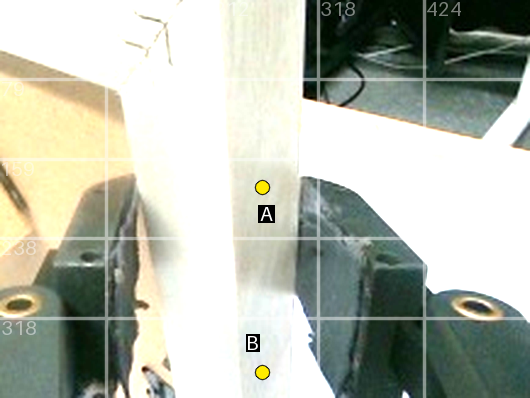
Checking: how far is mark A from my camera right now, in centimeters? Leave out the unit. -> 8.6
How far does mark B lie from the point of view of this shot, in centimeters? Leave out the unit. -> 10.6
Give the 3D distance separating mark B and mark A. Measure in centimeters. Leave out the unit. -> 4.1
